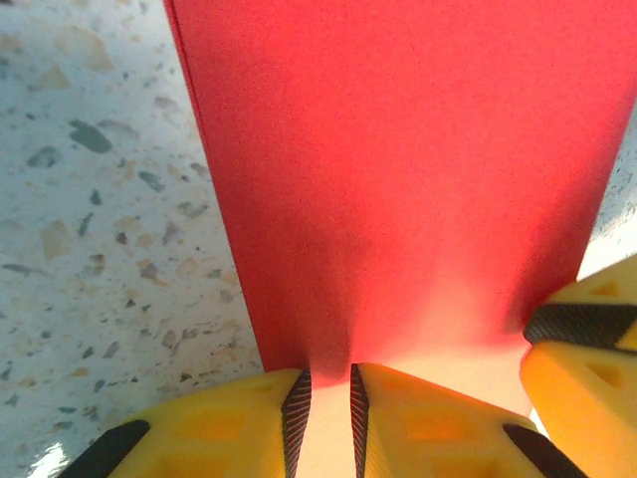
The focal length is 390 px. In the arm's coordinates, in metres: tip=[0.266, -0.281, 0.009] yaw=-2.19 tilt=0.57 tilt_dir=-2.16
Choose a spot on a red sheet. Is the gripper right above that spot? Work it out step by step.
Red sheet: pixel (410, 153)
Spot straight below the gripper: (323, 380)
Gap right in the image ≈ 0.017 m
Gap up in the image ≈ 0.053 m
Image right, in the arm's axes = (cos(yaw), sin(yaw)) = (cos(-2.19), sin(-2.19)) = (-0.580, -0.814)
Image up, in the arm's axes = (-sin(yaw), cos(yaw)) = (0.814, -0.580)
Move = gap right × image right + gap up × image up = 0.017 × (-0.580, -0.814) + 0.053 × (0.814, -0.580) = (0.033, -0.045) m
Goal = tip + move = (0.266, -0.281) + (0.033, -0.045) = (0.299, -0.326) m
Length of the move = √(0.033² + (-0.045)²) = 0.056 m
Lined up (within 0.02 m)? 0.056 ≥ 0.02, so no
